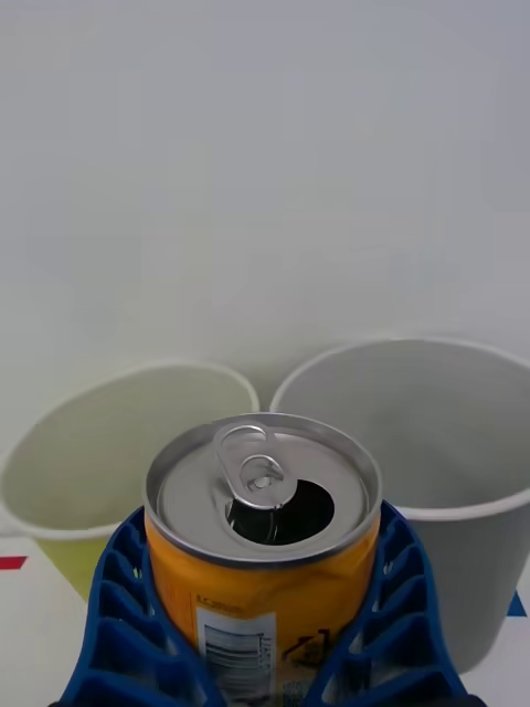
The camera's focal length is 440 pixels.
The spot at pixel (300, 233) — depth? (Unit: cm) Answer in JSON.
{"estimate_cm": 36.0}

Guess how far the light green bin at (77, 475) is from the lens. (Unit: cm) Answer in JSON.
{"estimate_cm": 40.3}

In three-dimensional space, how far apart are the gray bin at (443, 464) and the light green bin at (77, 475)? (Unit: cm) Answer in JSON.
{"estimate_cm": 34.8}

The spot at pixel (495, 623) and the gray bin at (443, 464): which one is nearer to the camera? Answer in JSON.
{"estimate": "spot at pixel (495, 623)"}

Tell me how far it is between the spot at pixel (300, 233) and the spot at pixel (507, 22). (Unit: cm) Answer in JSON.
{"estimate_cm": 19.2}

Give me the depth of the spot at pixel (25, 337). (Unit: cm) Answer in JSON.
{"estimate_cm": 42.5}

